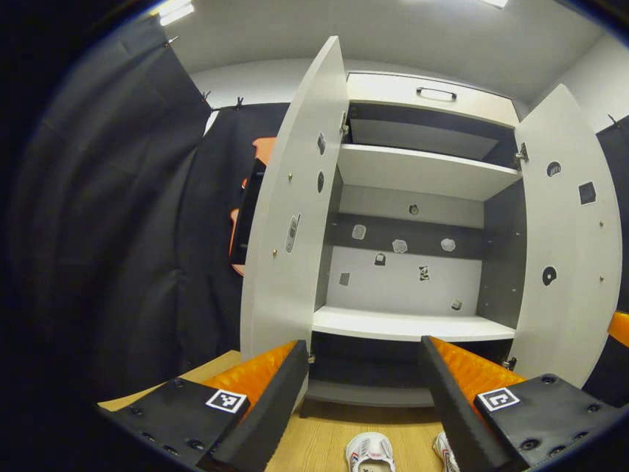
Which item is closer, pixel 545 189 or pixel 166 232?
pixel 545 189

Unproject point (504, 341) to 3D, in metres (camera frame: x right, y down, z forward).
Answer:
(0.435, 0.298, 0.373)

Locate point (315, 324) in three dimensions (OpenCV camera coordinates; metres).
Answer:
(-0.005, 0.205, 0.452)

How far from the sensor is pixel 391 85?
487mm

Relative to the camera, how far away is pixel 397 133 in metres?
0.613

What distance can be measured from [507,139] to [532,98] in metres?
1.954

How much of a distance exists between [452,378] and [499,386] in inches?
0.93

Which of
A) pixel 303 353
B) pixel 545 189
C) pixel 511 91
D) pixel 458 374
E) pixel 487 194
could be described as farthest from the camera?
pixel 511 91

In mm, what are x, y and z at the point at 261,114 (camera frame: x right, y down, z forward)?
(-306, -697, 1052)

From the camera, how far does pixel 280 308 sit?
0.278 meters

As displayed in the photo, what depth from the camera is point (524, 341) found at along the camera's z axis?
0.945ft

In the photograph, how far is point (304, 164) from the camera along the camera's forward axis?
0.989 ft

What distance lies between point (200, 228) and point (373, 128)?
31.85 inches

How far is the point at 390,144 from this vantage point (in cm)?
68.9

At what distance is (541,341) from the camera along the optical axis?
235 mm

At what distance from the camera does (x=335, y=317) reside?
1.762ft

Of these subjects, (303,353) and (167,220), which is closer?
(303,353)

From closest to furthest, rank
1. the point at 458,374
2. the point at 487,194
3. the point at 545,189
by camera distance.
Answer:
the point at 458,374, the point at 545,189, the point at 487,194

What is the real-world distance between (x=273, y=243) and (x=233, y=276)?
2.644ft

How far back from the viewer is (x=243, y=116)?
1.067m

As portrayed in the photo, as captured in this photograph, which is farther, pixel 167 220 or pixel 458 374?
pixel 167 220

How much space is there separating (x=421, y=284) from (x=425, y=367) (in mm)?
633

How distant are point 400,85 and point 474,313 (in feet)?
2.754
